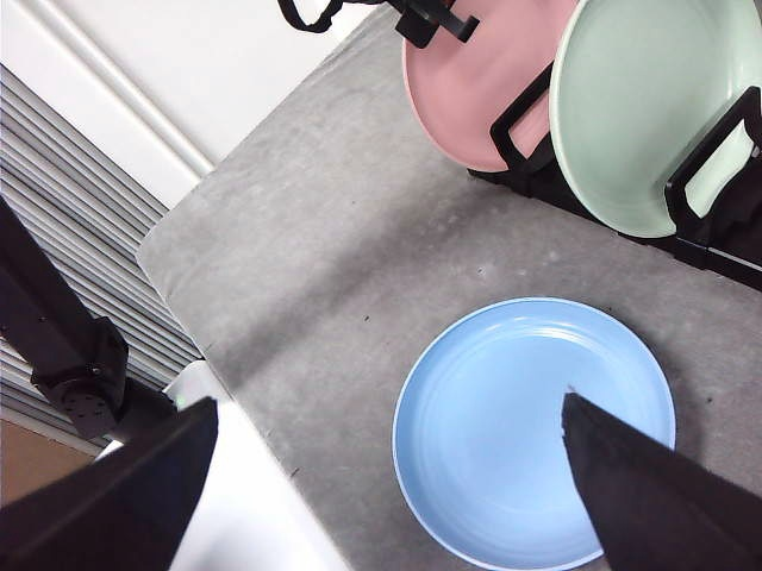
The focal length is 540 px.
Compared with the fingertips, the blue plate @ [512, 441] sits off to the side by 0.088 m to the right.
Measured sideways from the fingers, the position of the black stand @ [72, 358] is 0.276 m to the left.
Along where the gripper points, the separation between its tips and the blue plate is 0.220 m.
The approach-axis offset between the TCP and the black stand is 0.308 m.
